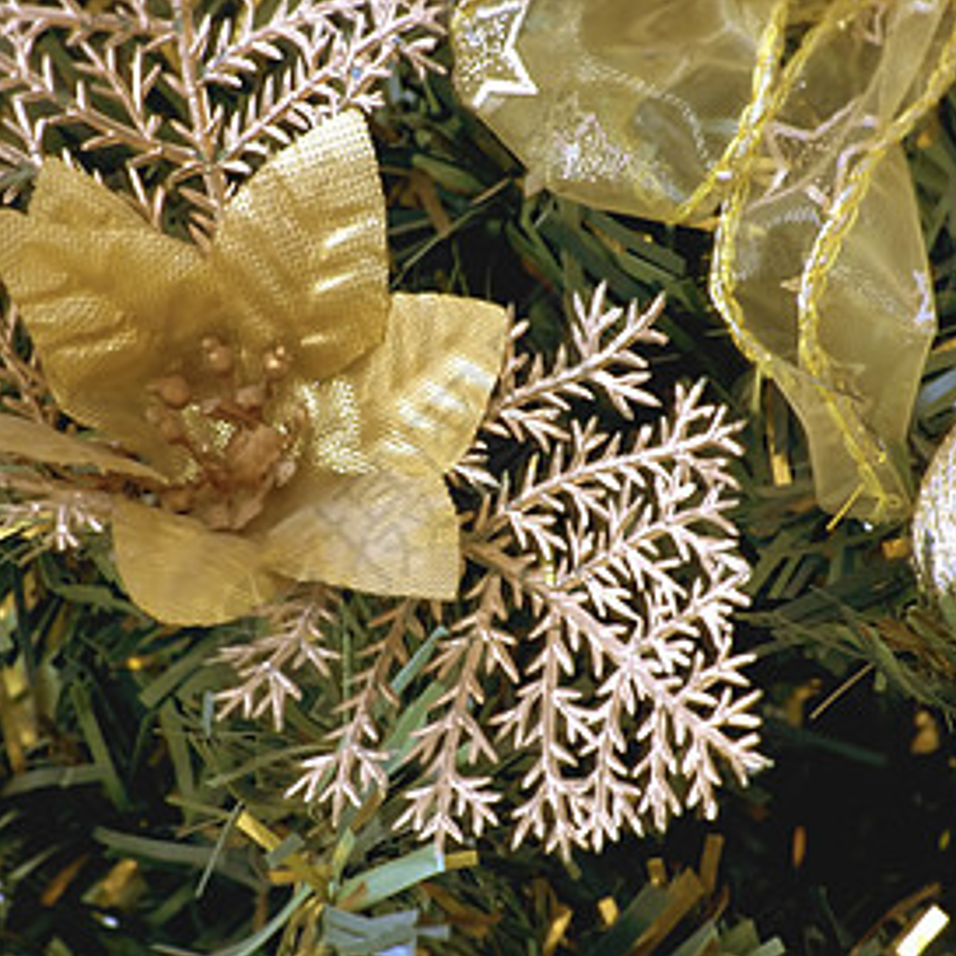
**Could you tell me how far apart the flower petal at <103, 299> and the flower center at <229, 432> really are? (Unit: m) Tell me briefly.**
0.037 m

**How far does the flower center at <229, 432> lie from the point of view of this shot? (Unit: m) Tell me briefly.**
About 0.530 m.

**What is the depth value of the flower petal at <103, 299>? (Unit: m) Tell me briefly.**
Approximately 0.512 m.

**how far is the surface at <495, 541> from the surface at <765, 506> in real life
(Unit: m) Tell me briefly.**
Best guess: 0.055 m.

